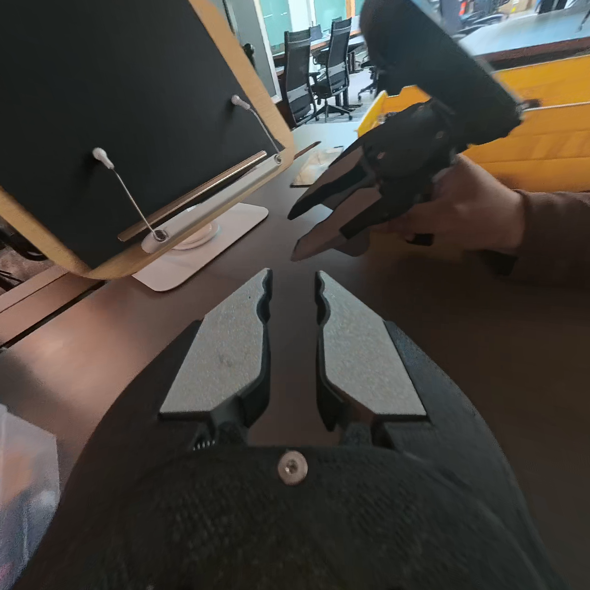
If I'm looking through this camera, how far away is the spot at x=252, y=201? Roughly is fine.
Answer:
48 centimetres
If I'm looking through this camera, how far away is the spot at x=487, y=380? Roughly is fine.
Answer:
18 centimetres
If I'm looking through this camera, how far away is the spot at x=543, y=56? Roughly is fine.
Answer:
108 centimetres
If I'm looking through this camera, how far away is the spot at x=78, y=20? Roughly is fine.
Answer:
24 centimetres
